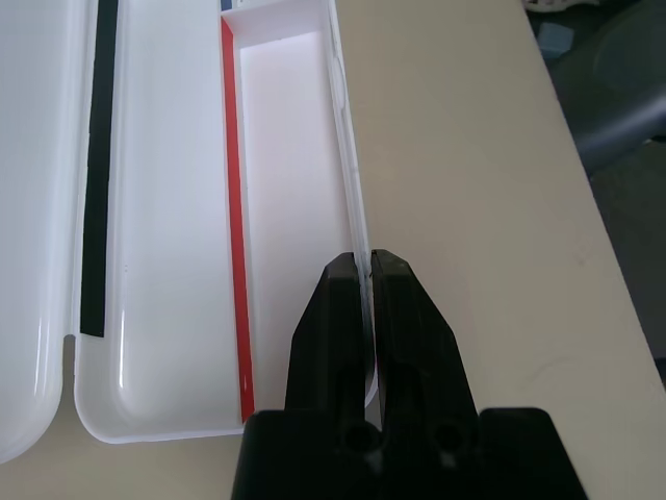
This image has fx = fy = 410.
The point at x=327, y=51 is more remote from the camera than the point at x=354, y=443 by 10.0 cm.
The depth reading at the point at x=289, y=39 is 16.8 cm.
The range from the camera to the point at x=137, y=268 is 14.5 cm.
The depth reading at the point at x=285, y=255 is 14.4 cm.
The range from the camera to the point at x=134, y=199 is 15.2 cm.
